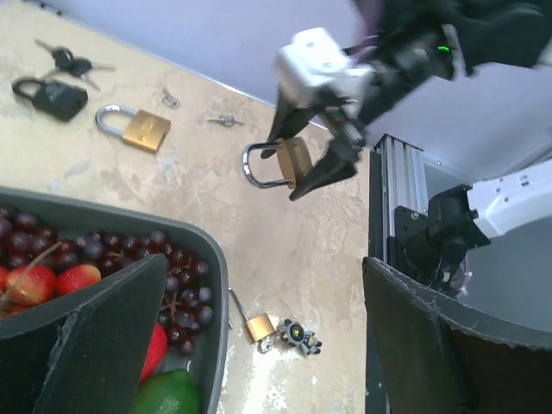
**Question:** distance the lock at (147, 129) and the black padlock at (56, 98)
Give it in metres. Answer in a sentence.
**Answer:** The straight-line distance between the lock at (147, 129) and the black padlock at (56, 98) is 0.123 meters.

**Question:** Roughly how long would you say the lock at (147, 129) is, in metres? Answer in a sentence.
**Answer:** Lengthwise, the lock at (147, 129) comes in at around 0.104 meters.

